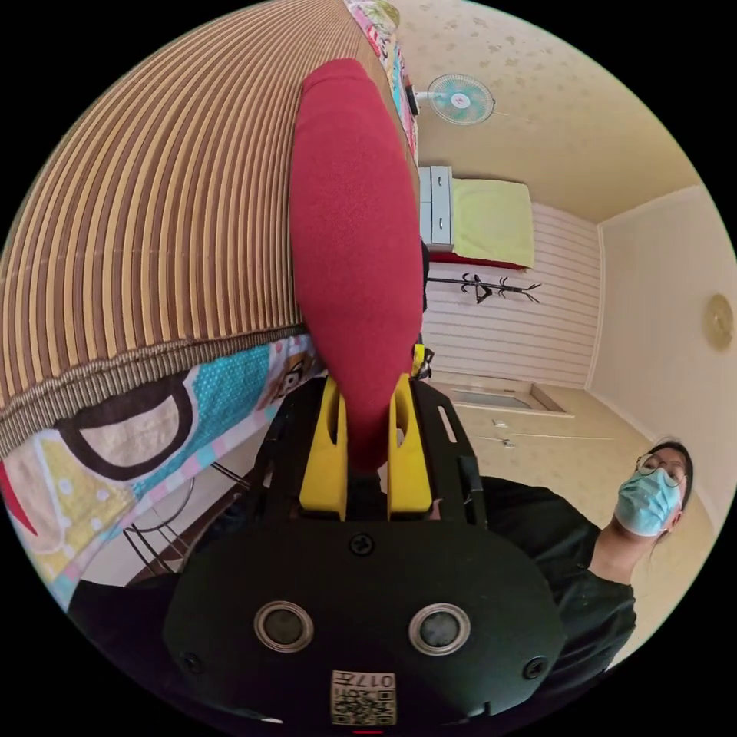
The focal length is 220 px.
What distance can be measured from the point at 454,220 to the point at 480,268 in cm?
83.8

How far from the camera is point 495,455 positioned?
4.681 feet

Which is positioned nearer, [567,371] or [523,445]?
[523,445]

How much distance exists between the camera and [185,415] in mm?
129

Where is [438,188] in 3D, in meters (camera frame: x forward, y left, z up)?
(2.032, -0.834, 2.351)

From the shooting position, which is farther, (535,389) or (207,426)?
(535,389)

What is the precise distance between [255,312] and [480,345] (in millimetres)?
3475

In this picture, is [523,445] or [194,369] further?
[523,445]

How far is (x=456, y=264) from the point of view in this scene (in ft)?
8.987

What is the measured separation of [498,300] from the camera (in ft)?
9.118

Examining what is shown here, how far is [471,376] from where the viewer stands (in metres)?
3.340

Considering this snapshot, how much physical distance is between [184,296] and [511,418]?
247.9 centimetres

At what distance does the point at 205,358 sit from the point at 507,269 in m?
3.545

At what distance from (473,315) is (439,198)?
5.640ft

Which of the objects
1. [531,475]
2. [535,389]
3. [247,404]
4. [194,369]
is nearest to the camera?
[194,369]

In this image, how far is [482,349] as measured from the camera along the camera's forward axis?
10.302 ft

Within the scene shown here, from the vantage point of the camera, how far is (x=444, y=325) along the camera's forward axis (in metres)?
3.156

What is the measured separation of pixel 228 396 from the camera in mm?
177

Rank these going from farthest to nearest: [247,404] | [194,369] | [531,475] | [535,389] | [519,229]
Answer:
1. [535,389]
2. [519,229]
3. [531,475]
4. [247,404]
5. [194,369]

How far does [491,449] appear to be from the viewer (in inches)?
59.26

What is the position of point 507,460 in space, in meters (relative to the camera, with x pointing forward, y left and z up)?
(1.359, -1.009, -0.621)

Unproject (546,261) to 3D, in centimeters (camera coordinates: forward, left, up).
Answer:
(236.4, -264.8, 174.0)

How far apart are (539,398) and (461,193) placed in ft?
10.414
